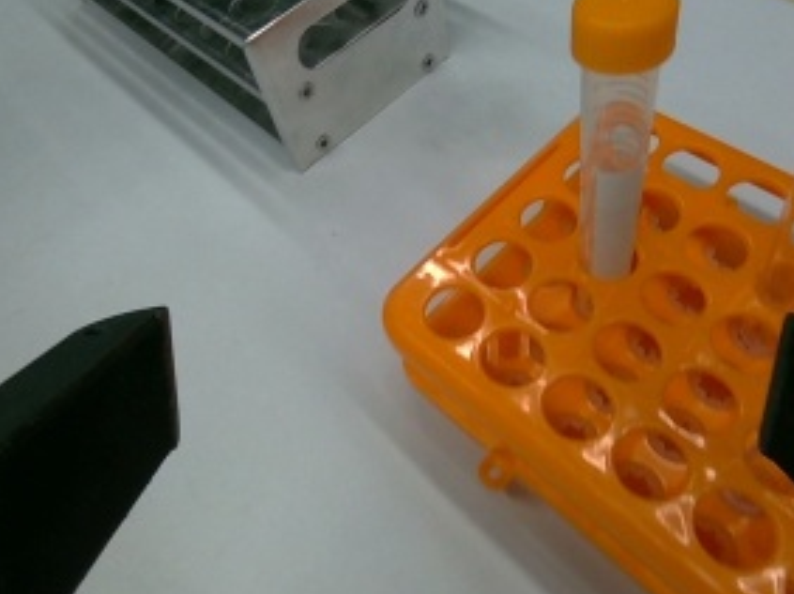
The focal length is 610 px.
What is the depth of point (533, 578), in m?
0.19
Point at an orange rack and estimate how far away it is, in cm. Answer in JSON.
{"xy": [598, 375], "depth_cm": 16.6}
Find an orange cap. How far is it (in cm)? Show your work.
Pixel: (626, 7)
Edges: (572, 23), (677, 23)
Apparent size = 677 − 572 = 105 px
Real size ≈ 2.0 cm
Distance = focal length × real size / apparent size = 610 × 2.0 / 105 = 11.6 cm
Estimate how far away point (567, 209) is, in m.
0.20
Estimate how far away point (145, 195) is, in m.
0.30
